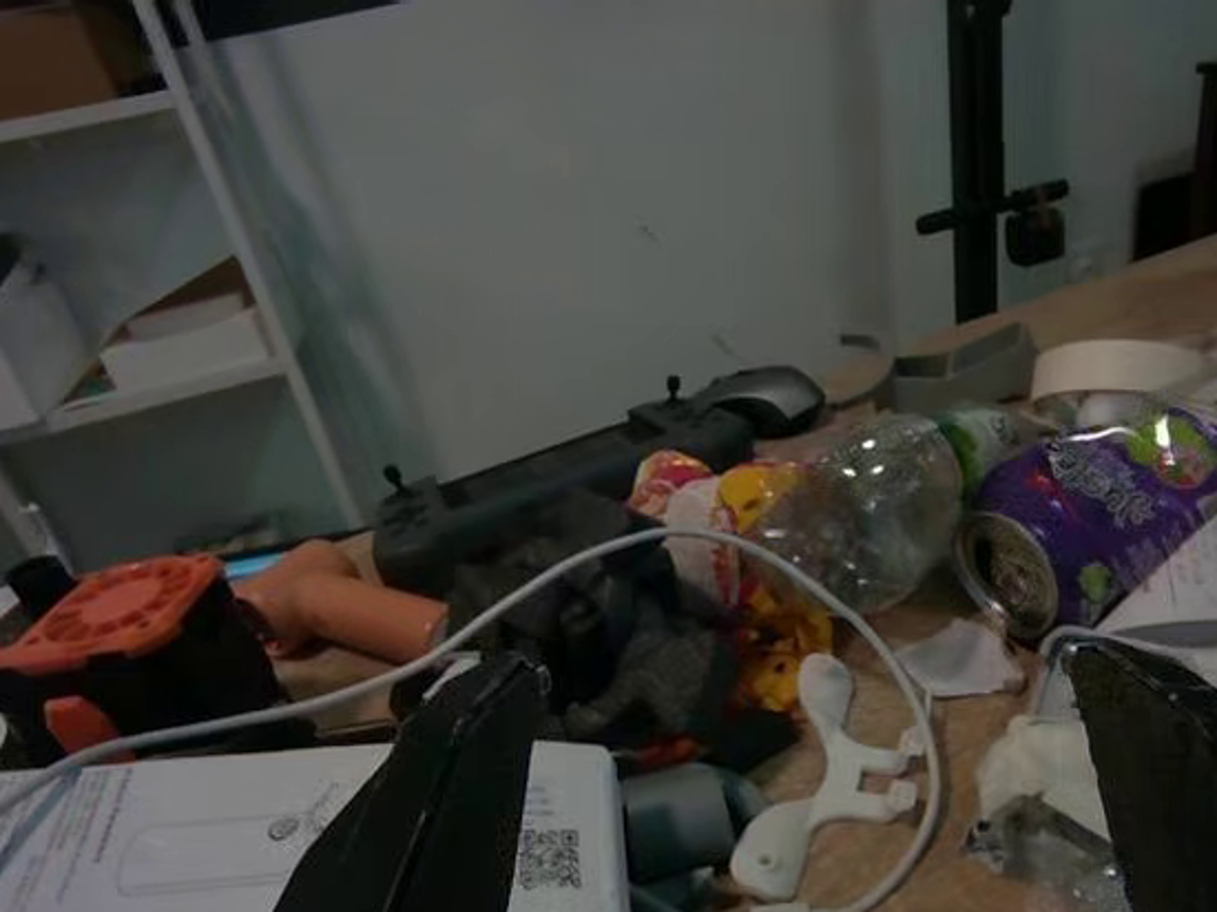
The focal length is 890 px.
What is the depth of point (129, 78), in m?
0.990
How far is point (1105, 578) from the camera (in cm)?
29.7
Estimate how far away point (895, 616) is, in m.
0.349
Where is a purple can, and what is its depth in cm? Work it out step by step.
Location: (1085, 514)
Edges: (980, 605), (1190, 415)
Apparent size = √((1190 - 980)² + (605 - 415)²) = 283 px
Actual size ≈ 10.5 cm
Depth = focal length × actual size / apparent size = 890 × 10.5 / 283 = 33.0 cm
